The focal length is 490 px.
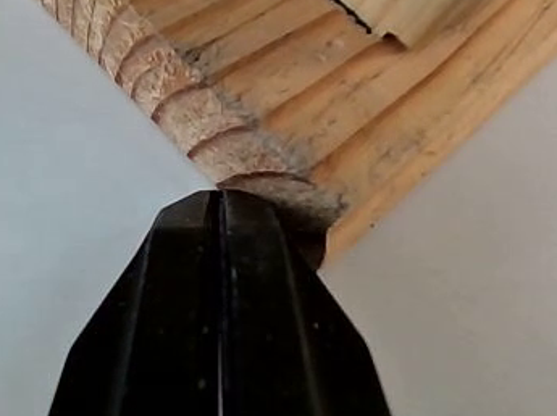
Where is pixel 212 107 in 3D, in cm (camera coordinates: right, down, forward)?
(-1.3, -1.9, 9.2)

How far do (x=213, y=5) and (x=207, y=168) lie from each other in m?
0.036

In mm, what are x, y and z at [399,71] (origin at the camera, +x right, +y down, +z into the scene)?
(25, -28, 104)

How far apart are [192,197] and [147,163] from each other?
0.039 m

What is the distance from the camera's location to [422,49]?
0.355 ft

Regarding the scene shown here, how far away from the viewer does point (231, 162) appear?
96 millimetres

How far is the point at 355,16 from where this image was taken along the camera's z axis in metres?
0.108

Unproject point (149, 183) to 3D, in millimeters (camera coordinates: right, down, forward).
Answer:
(-32, -6, 117)

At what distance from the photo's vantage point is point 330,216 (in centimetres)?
9.0

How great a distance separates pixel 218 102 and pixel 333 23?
35 millimetres

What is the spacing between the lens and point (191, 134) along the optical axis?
0.103m

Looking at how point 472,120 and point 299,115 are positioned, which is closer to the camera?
point 299,115

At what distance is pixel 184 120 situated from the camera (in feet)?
0.332

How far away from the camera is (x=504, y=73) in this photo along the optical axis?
117 millimetres

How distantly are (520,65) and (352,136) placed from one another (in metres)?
0.055

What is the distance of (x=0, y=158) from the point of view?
108mm

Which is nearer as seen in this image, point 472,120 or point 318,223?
point 318,223

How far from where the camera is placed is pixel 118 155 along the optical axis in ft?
0.389

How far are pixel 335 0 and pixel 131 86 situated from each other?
0.173 ft
